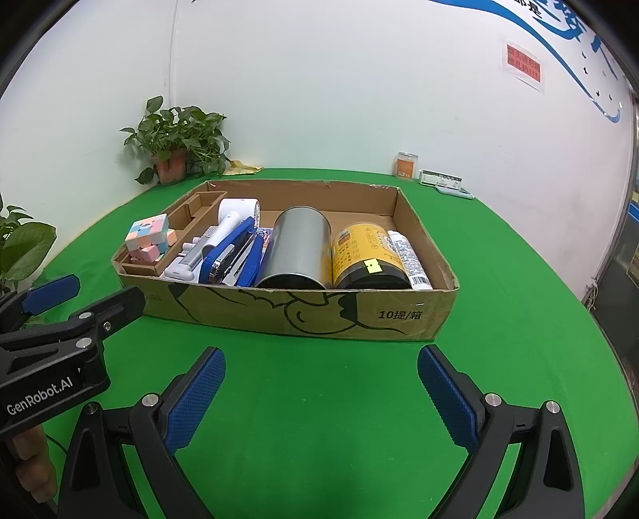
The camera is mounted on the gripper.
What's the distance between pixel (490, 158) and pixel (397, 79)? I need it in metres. 0.546 m
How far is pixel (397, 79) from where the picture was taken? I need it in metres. 0.705 m
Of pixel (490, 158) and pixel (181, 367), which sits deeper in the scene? pixel (490, 158)
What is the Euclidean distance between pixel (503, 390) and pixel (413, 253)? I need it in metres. 0.227 m
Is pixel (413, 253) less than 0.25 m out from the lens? no
